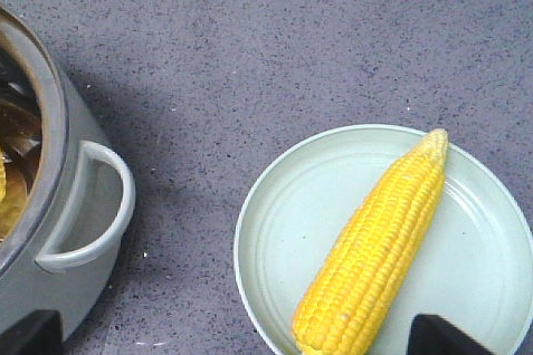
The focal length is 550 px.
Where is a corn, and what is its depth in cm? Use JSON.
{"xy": [340, 315], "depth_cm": 33.4}
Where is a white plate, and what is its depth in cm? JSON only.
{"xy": [474, 270], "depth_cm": 38.4}
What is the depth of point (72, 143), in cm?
29.6
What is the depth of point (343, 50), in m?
0.480
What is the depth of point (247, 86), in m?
0.471
